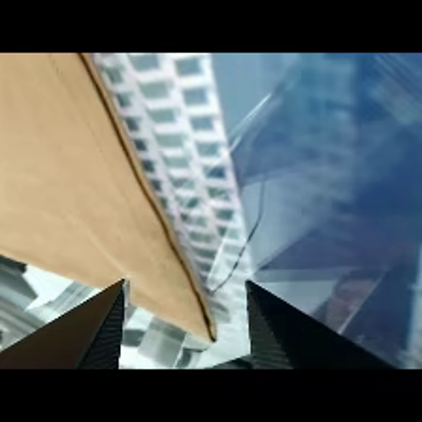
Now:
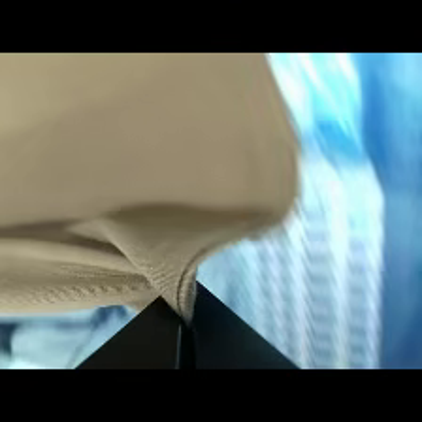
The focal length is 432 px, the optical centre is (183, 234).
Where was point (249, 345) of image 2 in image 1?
on the gripper
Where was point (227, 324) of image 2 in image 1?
on the gripper
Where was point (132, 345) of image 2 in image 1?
on the gripper
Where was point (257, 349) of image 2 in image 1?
on the gripper
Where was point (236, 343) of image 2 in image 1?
on the gripper
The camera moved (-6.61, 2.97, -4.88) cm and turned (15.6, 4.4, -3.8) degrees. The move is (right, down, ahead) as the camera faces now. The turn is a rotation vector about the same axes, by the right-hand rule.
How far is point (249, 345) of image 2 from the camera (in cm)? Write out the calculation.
Match in image 1: it moves with the camera, so can't triangulate
Depth by eye ≈ 13.3 cm
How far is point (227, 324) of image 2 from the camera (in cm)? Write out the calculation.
Match in image 1: it moves with the camera, so can't triangulate
Depth by eye ≈ 14.6 cm
